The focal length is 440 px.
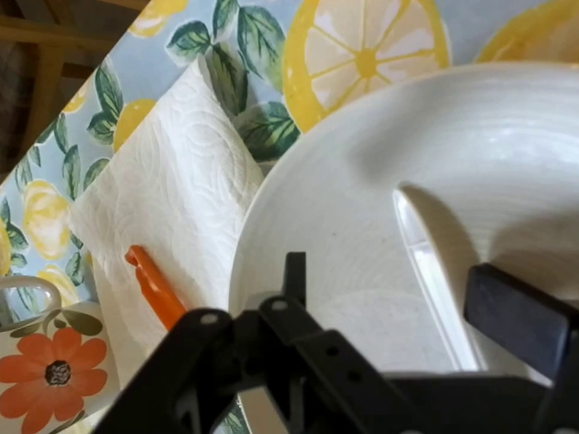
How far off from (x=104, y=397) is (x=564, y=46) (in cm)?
33.9

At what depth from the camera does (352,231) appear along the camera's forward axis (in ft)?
0.582

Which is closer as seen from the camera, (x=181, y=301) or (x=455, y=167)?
(x=455, y=167)

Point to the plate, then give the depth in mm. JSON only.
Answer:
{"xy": [330, 241], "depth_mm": 183}

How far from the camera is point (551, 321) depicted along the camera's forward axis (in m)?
0.113

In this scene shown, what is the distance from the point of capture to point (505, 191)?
137 mm

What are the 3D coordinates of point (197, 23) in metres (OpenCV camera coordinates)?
(-0.048, -0.101, 0.234)

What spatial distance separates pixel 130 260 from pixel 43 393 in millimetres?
101

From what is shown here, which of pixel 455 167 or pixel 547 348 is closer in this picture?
pixel 547 348

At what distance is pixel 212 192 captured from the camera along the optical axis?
232 millimetres

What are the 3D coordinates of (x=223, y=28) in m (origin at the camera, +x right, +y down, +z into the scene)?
(-0.032, -0.093, 0.221)

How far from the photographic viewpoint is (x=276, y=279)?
0.191 meters

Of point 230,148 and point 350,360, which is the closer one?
point 350,360

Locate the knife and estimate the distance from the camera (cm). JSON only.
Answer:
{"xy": [433, 271], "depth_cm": 15.8}

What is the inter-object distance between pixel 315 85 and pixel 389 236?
2.85 inches

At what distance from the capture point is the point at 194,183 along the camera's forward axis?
24.3 cm

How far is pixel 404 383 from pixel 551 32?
0.112 meters

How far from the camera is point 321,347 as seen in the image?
0.098 m

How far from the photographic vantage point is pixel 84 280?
374 mm
